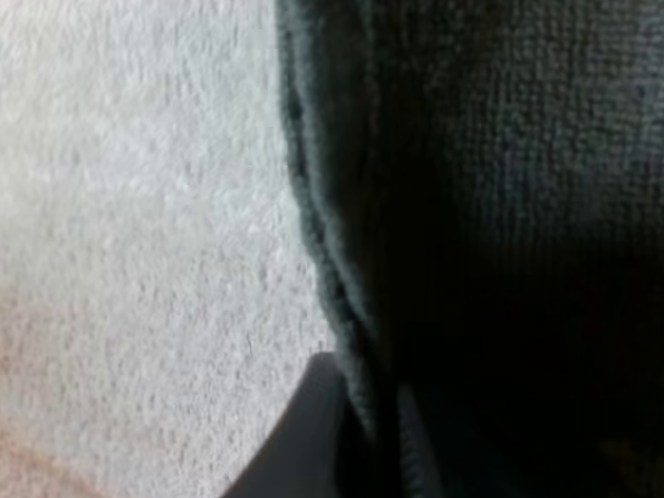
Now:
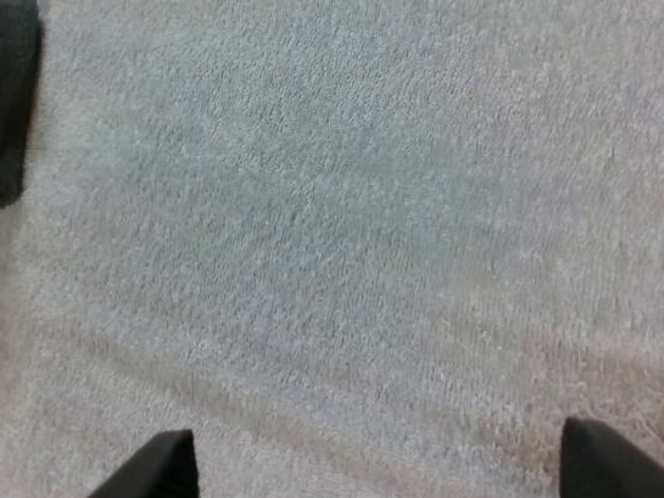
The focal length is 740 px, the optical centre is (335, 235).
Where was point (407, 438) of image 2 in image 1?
out of view
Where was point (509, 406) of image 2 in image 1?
out of view
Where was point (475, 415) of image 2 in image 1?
out of view
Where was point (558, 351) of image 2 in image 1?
out of view
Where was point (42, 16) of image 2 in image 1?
out of view
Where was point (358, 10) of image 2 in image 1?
out of view
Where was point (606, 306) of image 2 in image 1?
out of view
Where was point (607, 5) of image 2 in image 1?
out of view
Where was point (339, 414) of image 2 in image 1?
out of view
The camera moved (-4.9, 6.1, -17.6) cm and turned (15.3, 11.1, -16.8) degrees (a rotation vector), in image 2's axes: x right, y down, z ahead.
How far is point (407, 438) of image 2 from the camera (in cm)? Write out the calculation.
In image 1: out of view, so can't triangulate
Depth by eye ≈ 31.6 cm
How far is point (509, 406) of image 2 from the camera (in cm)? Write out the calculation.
In image 1: out of view, so can't triangulate
Depth by eye ≈ 30.1 cm
